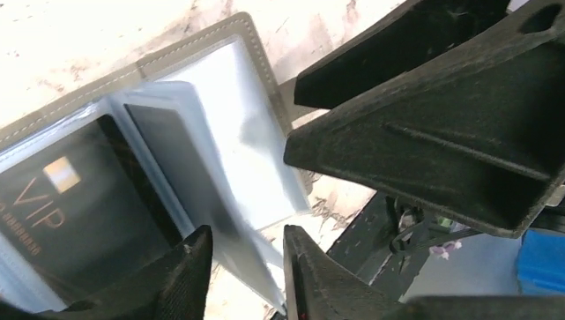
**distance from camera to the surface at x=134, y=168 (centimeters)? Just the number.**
15.3

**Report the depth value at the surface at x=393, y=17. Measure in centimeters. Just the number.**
16.2

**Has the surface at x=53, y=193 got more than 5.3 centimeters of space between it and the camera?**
Yes.

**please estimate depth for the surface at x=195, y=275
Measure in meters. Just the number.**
0.108

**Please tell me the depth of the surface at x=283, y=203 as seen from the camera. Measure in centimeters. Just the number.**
21.3

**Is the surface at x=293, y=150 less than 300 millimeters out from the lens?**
Yes.

